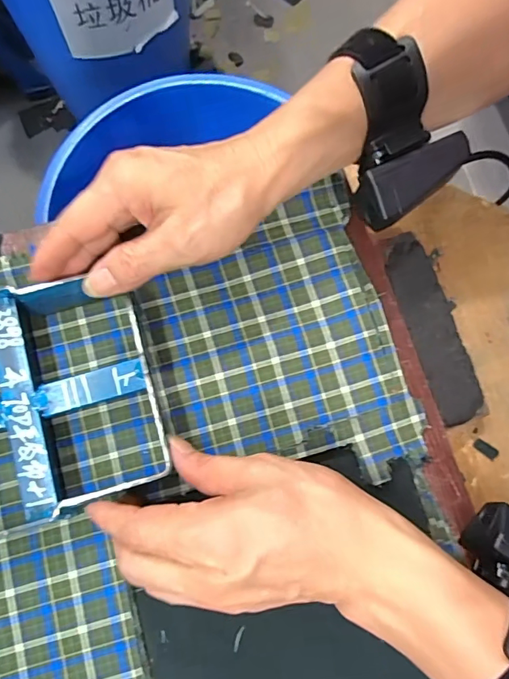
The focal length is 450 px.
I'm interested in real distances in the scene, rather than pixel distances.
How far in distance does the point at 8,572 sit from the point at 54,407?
0.348ft

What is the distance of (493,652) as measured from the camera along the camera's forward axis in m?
0.184

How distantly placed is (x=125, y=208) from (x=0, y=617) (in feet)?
0.823

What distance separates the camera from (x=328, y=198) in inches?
13.22

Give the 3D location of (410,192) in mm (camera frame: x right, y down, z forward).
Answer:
(92, -84, 282)

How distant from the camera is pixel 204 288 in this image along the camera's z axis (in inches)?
12.54

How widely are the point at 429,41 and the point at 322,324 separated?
162 mm

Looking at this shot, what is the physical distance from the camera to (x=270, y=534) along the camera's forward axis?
7.63 inches

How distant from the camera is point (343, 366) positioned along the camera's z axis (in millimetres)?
302

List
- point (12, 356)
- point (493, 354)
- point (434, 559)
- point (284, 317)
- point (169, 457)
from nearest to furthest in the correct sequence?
1. point (434, 559)
2. point (169, 457)
3. point (12, 356)
4. point (284, 317)
5. point (493, 354)

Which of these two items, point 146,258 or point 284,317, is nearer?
point 146,258

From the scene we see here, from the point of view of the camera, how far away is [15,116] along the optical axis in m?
1.582

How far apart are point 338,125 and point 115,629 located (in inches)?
12.48

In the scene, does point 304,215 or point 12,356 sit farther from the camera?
point 304,215

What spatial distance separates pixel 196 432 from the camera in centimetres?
28.6

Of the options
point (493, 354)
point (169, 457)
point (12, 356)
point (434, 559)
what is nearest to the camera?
point (434, 559)

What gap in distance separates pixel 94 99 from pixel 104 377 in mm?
1626

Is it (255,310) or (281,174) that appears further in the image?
(255,310)

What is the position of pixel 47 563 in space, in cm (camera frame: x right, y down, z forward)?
(-12.7, 13.9, 25.7)

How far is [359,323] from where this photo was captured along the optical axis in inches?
12.16

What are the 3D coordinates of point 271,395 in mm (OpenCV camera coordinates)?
(11, 39, 297)

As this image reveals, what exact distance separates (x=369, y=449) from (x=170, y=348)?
0.147 meters

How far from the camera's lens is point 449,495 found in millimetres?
289
